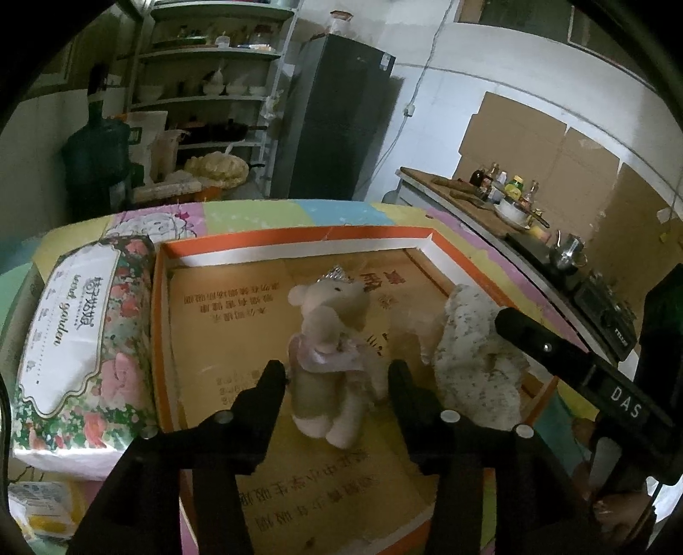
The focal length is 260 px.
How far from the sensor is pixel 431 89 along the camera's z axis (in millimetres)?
1330

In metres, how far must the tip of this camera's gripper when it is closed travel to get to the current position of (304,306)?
0.043

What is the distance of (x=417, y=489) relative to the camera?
0.374ft

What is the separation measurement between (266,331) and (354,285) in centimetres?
6.7

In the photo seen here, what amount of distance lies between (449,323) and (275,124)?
2.101 metres

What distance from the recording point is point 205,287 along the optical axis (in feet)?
0.604

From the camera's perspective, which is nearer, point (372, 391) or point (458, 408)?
point (458, 408)

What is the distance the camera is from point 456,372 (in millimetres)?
117

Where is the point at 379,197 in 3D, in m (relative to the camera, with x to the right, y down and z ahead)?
(0.337, -0.841, 2.072)

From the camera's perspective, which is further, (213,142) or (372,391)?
(213,142)

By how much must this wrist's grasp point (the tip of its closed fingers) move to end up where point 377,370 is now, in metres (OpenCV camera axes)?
(0.021, 0.004, 0.006)

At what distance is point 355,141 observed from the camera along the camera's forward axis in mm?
1751

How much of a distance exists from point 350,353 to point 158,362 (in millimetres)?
98

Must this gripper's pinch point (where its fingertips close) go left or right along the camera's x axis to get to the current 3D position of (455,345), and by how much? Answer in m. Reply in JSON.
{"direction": "right", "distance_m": 0.059}

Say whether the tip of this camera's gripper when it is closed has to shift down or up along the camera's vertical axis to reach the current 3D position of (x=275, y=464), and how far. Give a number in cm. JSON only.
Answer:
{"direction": "down", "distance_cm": 5.0}

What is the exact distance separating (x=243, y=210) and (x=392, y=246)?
0.187 metres

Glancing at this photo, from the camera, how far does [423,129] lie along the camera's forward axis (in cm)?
151.3

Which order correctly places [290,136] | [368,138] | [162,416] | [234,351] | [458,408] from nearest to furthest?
[162,416]
[458,408]
[234,351]
[290,136]
[368,138]

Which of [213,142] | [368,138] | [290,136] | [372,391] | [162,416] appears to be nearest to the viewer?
[162,416]

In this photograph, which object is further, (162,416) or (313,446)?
(313,446)

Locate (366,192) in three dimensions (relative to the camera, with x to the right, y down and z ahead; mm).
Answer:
(247, -939, 2196)

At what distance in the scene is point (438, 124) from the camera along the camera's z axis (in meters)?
1.404

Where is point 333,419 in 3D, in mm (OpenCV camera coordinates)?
(-3, 58, 115)

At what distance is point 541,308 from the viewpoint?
1.037 feet

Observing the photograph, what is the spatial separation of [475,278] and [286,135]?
1.930m

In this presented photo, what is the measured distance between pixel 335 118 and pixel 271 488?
1.957 meters

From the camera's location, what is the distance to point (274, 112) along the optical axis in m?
1.440
